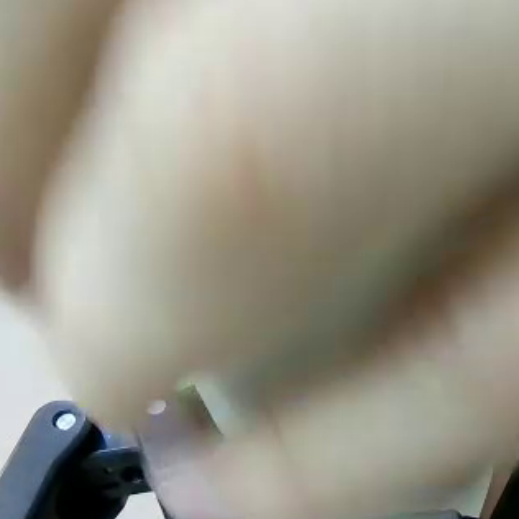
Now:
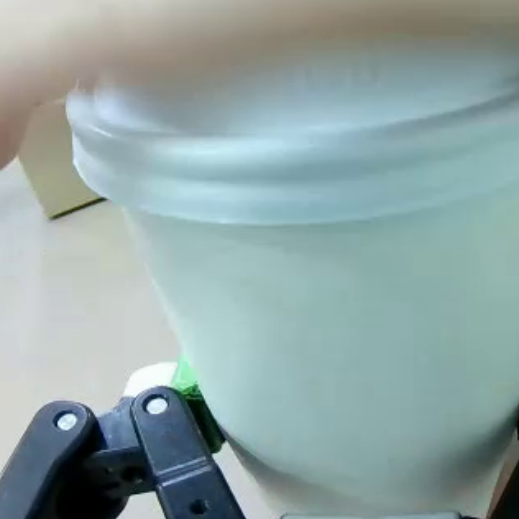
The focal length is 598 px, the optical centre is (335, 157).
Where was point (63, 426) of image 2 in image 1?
[62, 426]
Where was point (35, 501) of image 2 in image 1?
on the gripper
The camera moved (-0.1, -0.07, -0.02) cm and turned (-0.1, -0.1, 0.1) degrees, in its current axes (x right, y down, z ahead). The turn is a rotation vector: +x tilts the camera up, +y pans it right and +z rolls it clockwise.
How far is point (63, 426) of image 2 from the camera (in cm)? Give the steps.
Same point in image 1: (62, 426)
Lens distortion: too large to triangulate
Depth by eye ≈ 9.4 cm
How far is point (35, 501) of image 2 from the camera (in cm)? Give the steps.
Same point in image 1: it moves with the camera, so can't triangulate
Depth by eye ≈ 7.2 cm
